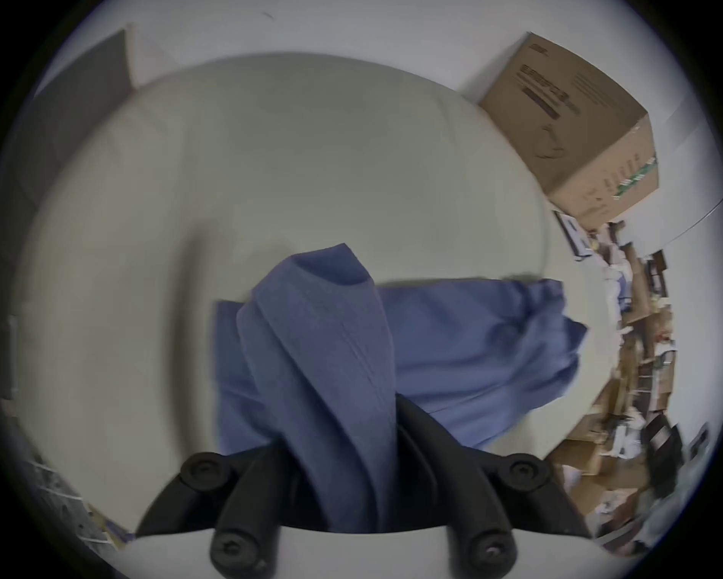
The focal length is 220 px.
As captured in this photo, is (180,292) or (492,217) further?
(492,217)

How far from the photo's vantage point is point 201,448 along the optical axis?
10.7 cm

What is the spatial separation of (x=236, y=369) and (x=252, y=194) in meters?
0.163

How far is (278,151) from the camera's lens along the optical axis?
0.214m

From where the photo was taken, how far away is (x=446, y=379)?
0.155 m

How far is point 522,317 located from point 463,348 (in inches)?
4.11

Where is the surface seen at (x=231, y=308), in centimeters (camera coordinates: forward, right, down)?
(14.9, -10.1, 1.5)

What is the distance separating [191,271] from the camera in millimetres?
147

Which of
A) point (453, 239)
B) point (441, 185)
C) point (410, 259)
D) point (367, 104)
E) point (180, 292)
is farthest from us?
point (367, 104)

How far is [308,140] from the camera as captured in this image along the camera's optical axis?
0.234 metres

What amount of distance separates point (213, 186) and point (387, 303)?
21.1 cm

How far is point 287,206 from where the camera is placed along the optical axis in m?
0.195

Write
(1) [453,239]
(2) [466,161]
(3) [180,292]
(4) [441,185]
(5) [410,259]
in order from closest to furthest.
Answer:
(3) [180,292], (5) [410,259], (1) [453,239], (4) [441,185], (2) [466,161]

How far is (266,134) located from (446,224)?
0.266m

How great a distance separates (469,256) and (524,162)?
617mm

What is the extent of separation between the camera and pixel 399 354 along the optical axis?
0.152 metres

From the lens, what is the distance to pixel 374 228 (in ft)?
0.715

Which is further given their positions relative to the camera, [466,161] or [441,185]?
[466,161]

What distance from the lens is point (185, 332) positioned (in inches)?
5.21

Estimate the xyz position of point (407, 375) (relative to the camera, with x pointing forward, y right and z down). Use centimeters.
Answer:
(14.9, 3.4, 6.3)

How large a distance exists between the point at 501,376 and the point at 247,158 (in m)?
0.356

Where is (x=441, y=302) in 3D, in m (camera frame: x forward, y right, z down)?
(0.171, 0.066, 0.010)

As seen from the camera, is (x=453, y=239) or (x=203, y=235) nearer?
(x=203, y=235)
